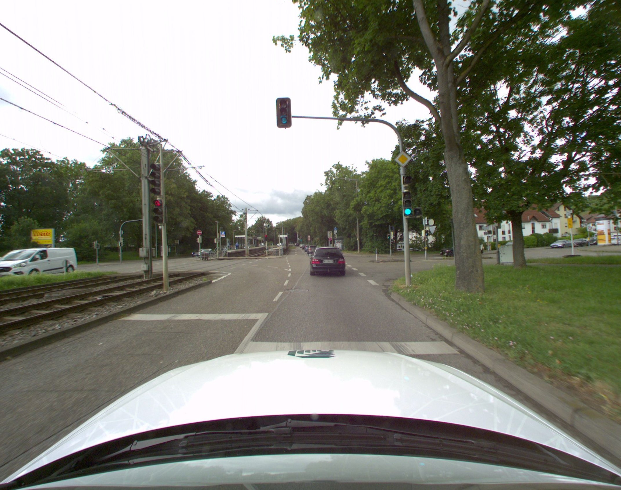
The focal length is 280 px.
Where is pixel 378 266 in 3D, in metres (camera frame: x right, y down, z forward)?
(4.71, 1.45, 19.70)

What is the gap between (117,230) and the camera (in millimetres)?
46396

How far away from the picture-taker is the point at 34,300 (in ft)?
30.0

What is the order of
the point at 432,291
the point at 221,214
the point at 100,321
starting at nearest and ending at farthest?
1. the point at 100,321
2. the point at 432,291
3. the point at 221,214

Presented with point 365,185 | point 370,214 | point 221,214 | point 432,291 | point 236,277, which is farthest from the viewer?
point 221,214

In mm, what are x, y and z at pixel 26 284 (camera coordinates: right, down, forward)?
(-12163, 1645, 11938)

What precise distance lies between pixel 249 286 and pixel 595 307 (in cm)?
939

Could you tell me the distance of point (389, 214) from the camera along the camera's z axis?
3537 cm

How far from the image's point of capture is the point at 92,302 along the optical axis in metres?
7.55

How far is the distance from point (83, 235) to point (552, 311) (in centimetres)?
4951

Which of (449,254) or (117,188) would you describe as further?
(117,188)

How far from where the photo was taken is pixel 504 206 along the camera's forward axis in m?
9.63

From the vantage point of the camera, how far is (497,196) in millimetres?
9994

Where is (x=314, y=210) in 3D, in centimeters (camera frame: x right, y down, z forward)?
(80, -707, 5801)

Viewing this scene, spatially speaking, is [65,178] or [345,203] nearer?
[345,203]

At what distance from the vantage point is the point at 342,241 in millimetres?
55646

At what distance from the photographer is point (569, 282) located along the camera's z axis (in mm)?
7838

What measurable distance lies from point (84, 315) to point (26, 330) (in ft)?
3.72

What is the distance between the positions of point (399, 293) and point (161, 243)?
785 cm

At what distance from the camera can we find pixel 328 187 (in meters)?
61.8

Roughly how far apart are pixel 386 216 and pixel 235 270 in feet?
77.4

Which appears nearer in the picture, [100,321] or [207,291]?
[100,321]

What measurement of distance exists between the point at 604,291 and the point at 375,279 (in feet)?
23.9
